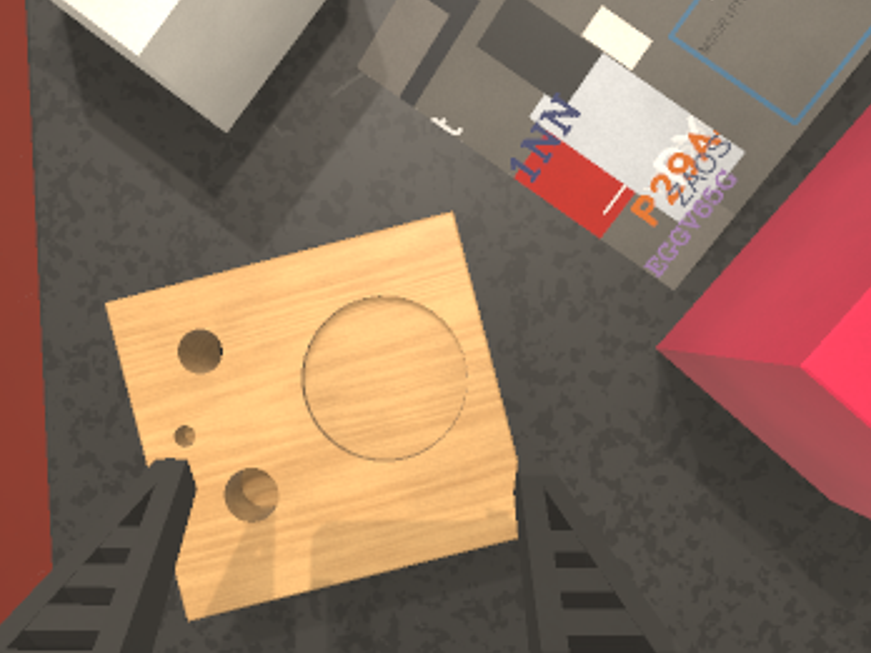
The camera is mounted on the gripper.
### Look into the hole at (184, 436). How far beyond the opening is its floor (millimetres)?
6mm.

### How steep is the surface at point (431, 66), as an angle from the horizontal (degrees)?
16°.

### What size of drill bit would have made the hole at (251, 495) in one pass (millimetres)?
13mm.

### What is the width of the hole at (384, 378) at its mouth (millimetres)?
38mm.

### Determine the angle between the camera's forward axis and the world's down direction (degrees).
1°.

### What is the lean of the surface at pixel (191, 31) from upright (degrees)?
0°.

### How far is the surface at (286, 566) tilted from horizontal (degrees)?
0°.

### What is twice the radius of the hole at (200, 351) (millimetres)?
10mm.

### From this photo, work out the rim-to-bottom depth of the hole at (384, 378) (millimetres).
3mm.

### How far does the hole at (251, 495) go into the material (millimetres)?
14mm.

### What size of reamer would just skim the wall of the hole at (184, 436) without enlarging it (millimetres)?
5mm.

